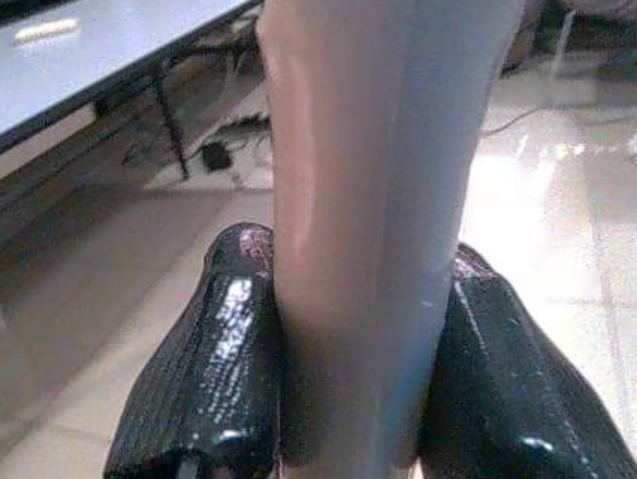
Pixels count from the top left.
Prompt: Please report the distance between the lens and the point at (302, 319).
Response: 6.8 centimetres

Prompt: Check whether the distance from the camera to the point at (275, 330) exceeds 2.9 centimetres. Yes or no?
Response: Yes

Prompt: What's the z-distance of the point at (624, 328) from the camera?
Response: 112.3 centimetres

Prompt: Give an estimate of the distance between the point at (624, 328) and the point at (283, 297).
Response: 119.8 centimetres

